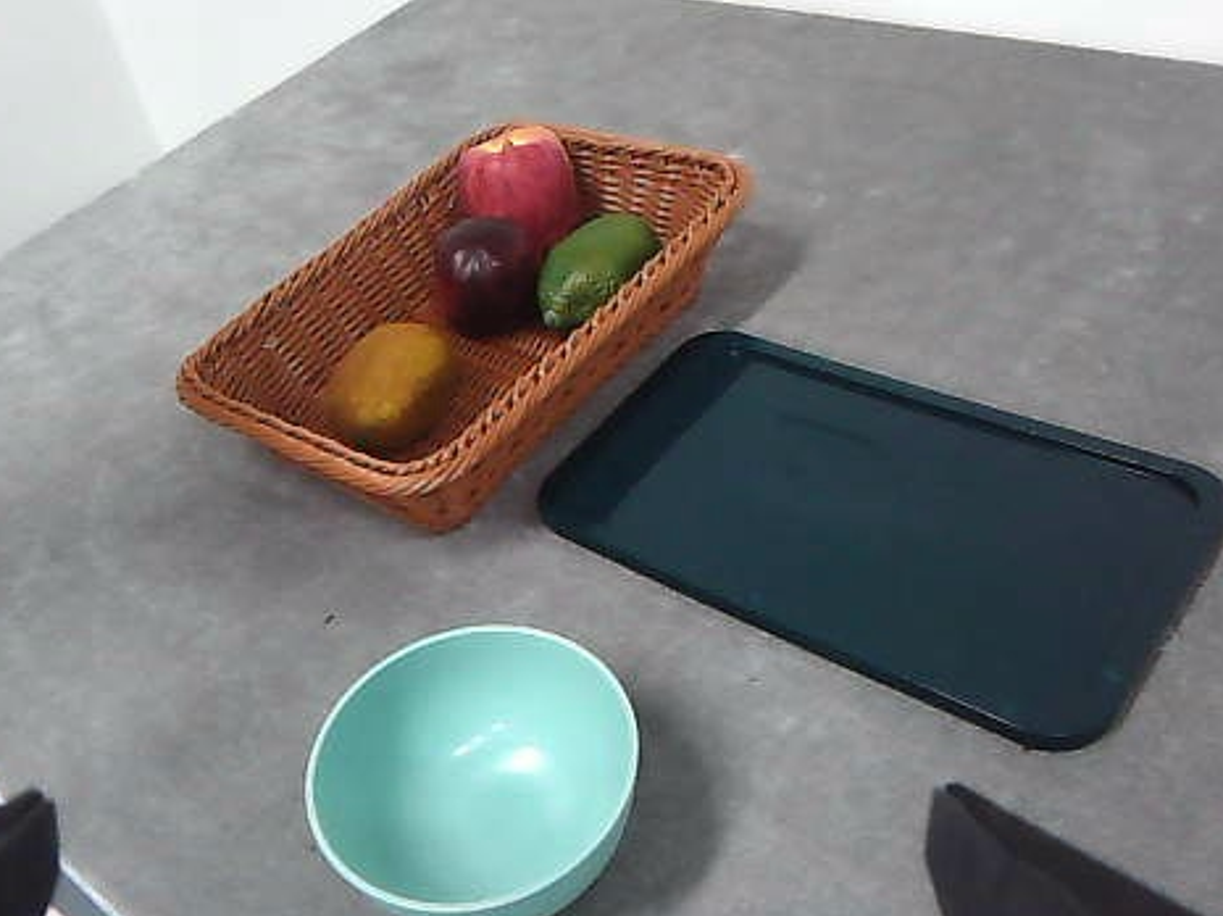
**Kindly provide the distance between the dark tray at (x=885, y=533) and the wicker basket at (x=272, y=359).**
They're about 0.331 meters apart.

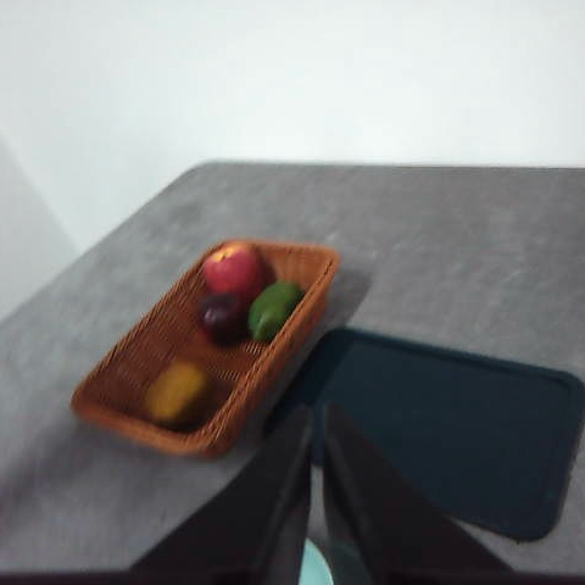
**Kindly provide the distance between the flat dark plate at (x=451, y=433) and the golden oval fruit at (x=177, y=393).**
They're about 0.256 meters apart.

